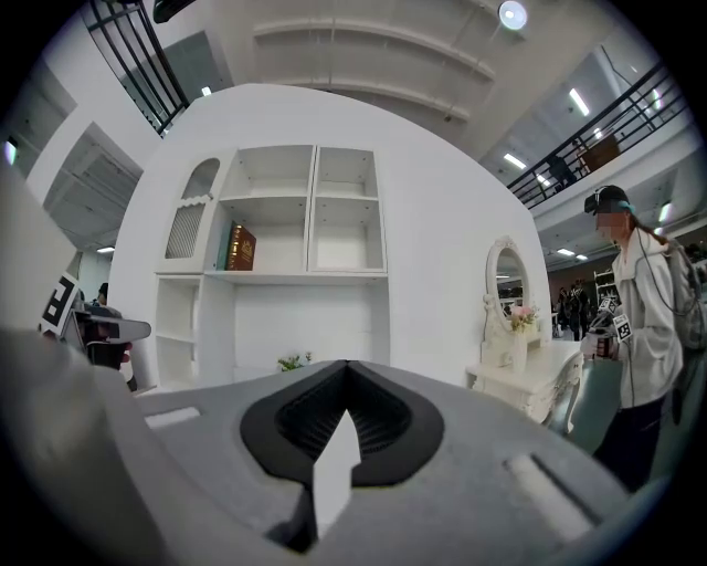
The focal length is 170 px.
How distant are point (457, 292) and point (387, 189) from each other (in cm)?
74.8

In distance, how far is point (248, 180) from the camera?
777 millimetres

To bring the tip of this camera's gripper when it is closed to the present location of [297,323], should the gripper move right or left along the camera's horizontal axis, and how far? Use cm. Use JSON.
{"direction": "left", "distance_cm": 24.5}

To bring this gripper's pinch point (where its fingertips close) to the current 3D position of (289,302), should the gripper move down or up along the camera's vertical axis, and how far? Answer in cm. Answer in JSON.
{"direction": "down", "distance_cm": 5.2}

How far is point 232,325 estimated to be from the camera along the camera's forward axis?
695 millimetres

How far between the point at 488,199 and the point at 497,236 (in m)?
0.344

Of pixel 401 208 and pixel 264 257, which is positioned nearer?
pixel 264 257

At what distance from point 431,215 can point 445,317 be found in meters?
0.628

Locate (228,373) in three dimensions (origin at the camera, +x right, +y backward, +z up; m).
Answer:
(-0.566, -0.608, -0.427)

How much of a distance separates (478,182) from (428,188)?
64.0 centimetres

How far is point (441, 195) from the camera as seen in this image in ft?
3.260

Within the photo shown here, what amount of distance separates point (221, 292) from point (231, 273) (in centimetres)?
18.6

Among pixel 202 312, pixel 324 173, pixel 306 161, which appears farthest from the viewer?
pixel 324 173

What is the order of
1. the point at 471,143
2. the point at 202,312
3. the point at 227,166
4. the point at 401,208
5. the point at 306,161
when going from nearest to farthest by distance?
the point at 202,312 < the point at 227,166 < the point at 306,161 < the point at 401,208 < the point at 471,143

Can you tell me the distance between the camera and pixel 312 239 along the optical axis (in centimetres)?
58.1

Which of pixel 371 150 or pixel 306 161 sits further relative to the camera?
pixel 306 161

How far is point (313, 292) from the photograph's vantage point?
2.585ft

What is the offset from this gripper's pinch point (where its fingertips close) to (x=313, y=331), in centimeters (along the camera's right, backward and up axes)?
(-17.2, -65.1, -18.6)

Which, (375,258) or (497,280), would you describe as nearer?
(375,258)

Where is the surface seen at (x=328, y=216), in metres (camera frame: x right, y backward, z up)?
(-0.106, -0.756, 0.304)

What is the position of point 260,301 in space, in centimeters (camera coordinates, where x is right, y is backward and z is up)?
(-43.9, -74.5, -10.1)

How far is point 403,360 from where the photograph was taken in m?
0.781

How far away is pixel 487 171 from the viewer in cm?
118.8

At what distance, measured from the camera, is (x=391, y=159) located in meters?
0.978

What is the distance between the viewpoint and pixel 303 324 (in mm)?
756

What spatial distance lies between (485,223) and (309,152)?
4.224ft

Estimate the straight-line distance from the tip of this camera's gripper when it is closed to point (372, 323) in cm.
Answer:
69.4
